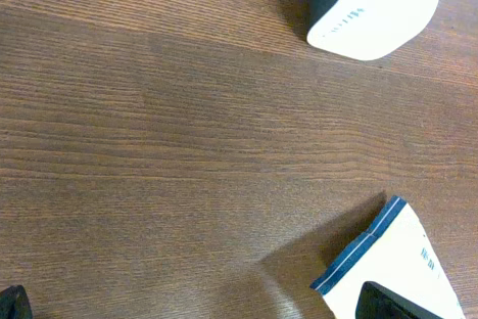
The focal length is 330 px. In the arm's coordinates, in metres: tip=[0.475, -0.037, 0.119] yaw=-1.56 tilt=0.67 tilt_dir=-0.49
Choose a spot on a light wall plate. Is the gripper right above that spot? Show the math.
Light wall plate: at (362, 29)
Spot straight below the gripper: (121, 257)
Offset right in the picture ≈ 0.178 m
Offset up in the picture ≈ 0.180 m
Picture right, in the arm's axes = (cos(yaw), sin(yaw)) = (cos(-1.56), sin(-1.56)) = (0.011, -1.000)
Picture up, in the arm's axes = (-sin(yaw), cos(yaw)) = (1.000, 0.011)
Move = offset right × picture right + offset up × picture up = 0.178 × (0.011, -1.000) + 0.180 × (1.000, 0.011) = (0.182, -0.176) m
Goal = tip + move = (0.475, -0.037) + (0.182, -0.176) = (0.657, -0.213) m
Length of the move = √(0.182² + (-0.176)²) = 0.253 m
Lined up (within 0.02 m)? 0.253 ≥ 0.02, so no
